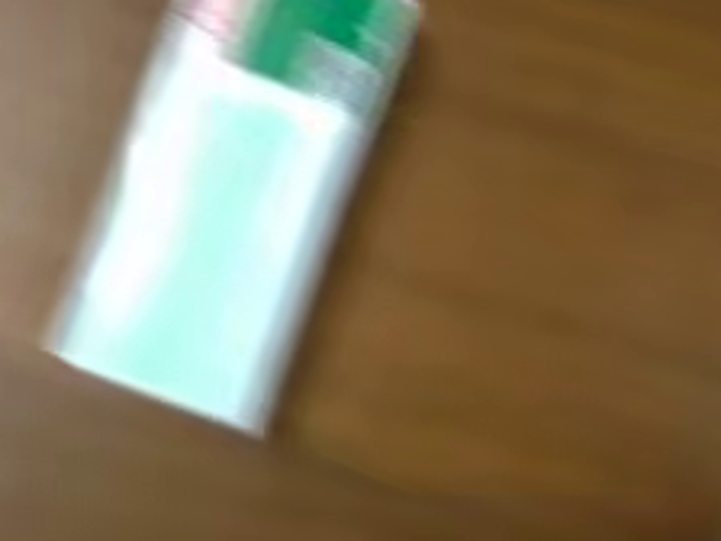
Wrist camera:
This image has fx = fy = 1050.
[INFO] range the point at <580, 320> to the point at <365, 8> (inches): 4.1
[INFO] depth at the point at <310, 539> (inches): 11.1
[INFO] depth reading for the point at <487, 336> (inches): 11.5
[INFO] depth reading for the point at <580, 320> (inches): 11.6
